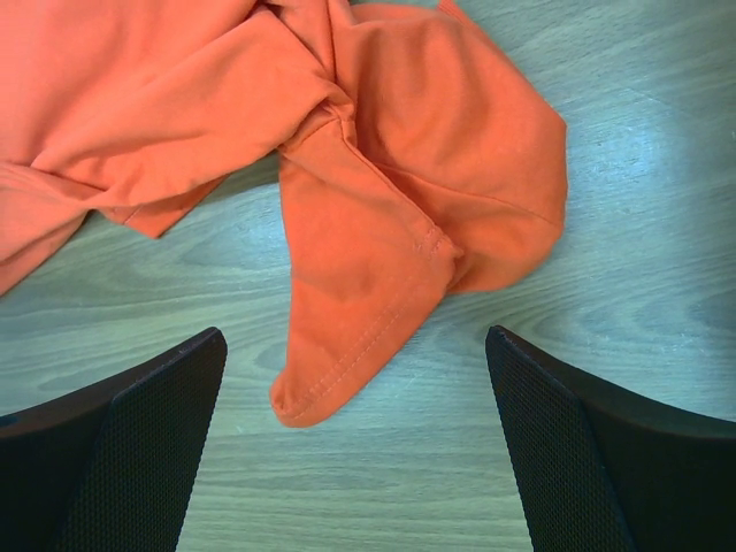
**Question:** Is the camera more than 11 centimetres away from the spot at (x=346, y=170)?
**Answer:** yep

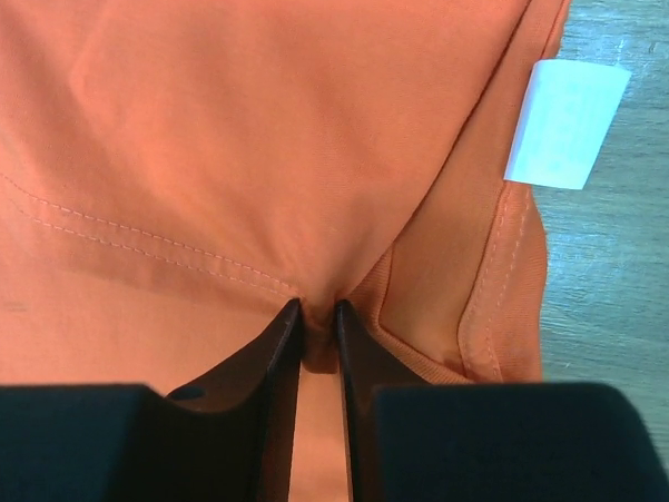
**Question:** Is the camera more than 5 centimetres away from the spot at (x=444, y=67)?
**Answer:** yep

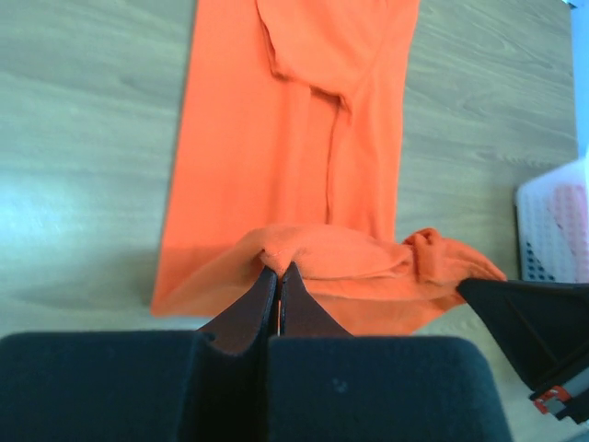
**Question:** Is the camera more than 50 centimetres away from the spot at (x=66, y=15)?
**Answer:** nope

